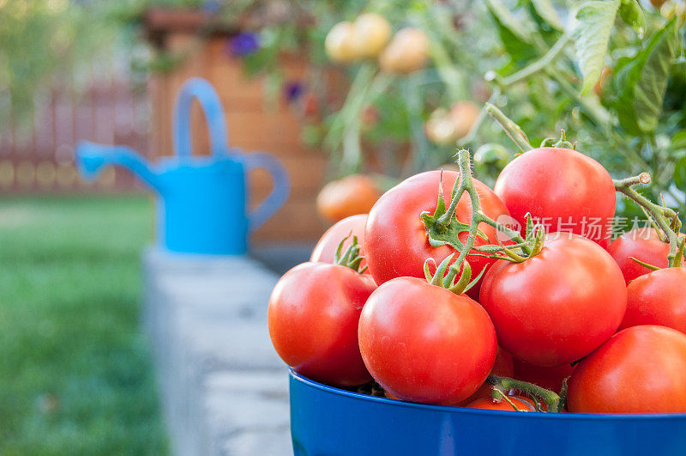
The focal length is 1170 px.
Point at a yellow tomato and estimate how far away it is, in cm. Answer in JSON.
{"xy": [406, 51], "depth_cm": 132.8}
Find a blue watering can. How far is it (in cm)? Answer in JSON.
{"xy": [198, 181], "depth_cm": 178.8}
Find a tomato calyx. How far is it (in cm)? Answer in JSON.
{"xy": [454, 228], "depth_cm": 63.9}
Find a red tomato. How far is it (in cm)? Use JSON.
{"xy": [555, 301], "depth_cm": 62.9}
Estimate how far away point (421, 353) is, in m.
0.626
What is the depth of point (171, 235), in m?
1.832
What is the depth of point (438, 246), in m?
0.643
